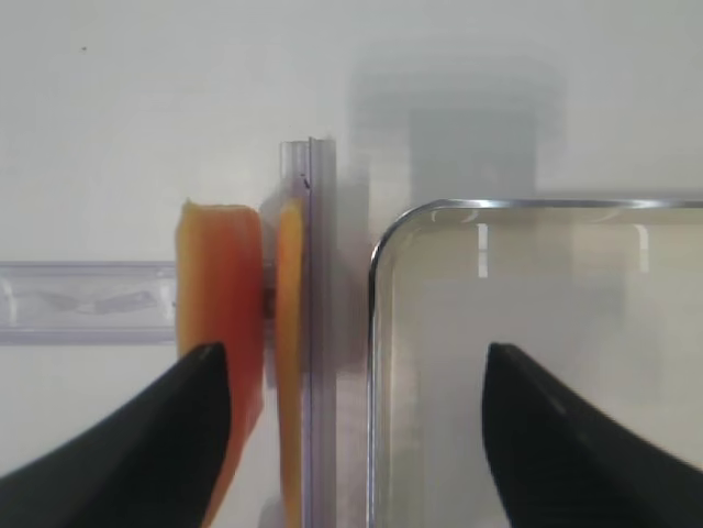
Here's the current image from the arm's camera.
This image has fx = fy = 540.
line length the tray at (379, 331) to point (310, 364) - 1.3 inches
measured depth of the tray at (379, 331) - 9.0 inches
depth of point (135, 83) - 8.6 inches
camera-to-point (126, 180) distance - 8.8 inches
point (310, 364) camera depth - 8.9 inches
